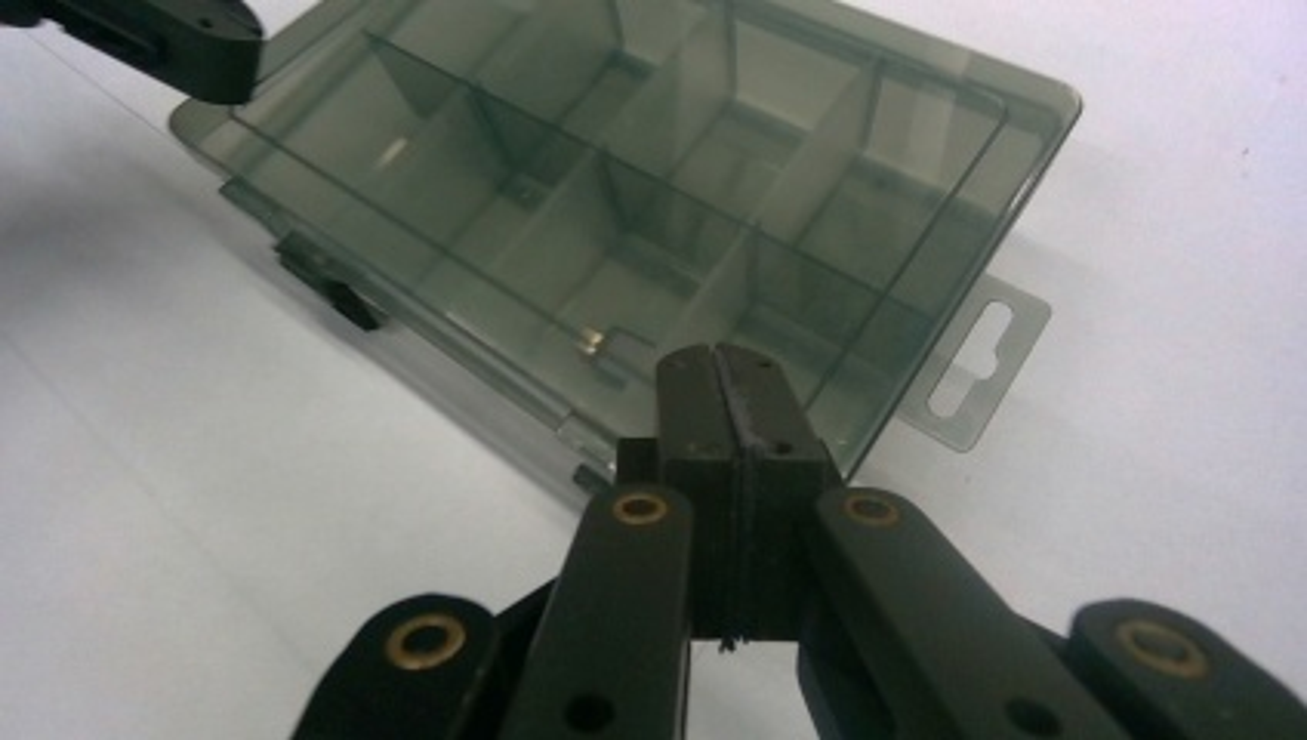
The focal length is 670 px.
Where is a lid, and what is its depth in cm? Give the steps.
Pixel: (605, 180)
Edge pixels: (246, 206), (995, 243)
Apparent size = sqrt((995 - 246)^2 + (243 - 206)^2) = 750 px
Real size ≈ 19.9 cm
Distance = focal length * real size / apparent size = 670 * 19.9 / 750 = 17.8 cm
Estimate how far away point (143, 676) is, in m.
0.19
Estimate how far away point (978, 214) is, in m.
0.15
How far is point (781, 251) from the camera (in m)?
0.16
